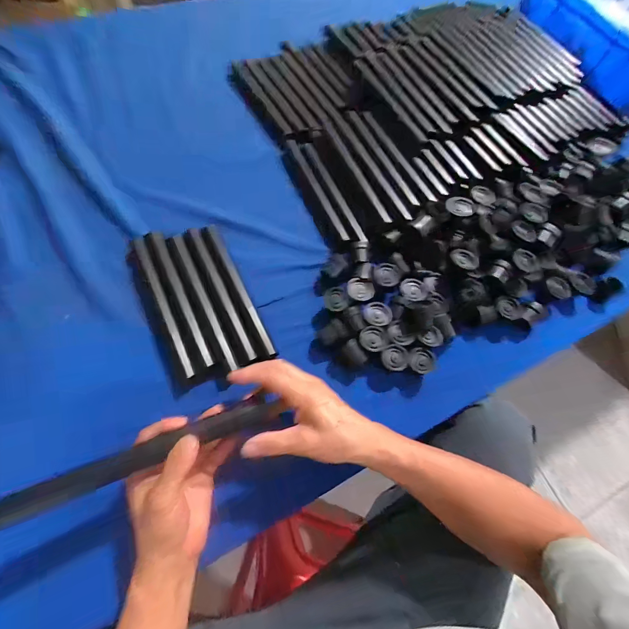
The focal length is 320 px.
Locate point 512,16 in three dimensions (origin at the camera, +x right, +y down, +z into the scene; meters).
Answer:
(0.427, -0.644, 0.687)

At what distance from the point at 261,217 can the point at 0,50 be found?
1.941 feet

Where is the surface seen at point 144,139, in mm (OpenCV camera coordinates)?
(-283, -291, 530)

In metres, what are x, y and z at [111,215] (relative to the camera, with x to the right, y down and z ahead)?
(-0.302, -0.146, 0.472)

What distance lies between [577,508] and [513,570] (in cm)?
107.1

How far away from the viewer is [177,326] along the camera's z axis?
0.413 metres

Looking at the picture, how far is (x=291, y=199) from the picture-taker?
52.1 centimetres

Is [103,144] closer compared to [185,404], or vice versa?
[185,404]

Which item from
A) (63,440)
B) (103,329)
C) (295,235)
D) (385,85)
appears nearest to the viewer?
(63,440)

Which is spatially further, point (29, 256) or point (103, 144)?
point (103, 144)

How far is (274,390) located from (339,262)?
223 millimetres

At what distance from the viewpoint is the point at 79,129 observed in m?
0.517

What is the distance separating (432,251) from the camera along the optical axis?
17.68 inches

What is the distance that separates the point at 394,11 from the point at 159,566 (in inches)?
38.43

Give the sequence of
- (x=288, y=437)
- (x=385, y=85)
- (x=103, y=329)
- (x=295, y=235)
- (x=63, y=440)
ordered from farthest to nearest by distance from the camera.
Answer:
(x=385, y=85), (x=295, y=235), (x=103, y=329), (x=63, y=440), (x=288, y=437)

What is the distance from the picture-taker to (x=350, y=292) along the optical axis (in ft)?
1.430

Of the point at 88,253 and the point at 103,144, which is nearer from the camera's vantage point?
the point at 88,253

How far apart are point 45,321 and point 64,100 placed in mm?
405

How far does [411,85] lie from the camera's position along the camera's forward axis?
0.562 metres

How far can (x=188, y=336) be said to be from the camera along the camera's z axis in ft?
1.346

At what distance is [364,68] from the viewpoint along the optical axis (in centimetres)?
56.4

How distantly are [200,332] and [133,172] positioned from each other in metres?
0.300

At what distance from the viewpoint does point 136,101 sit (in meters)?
0.553
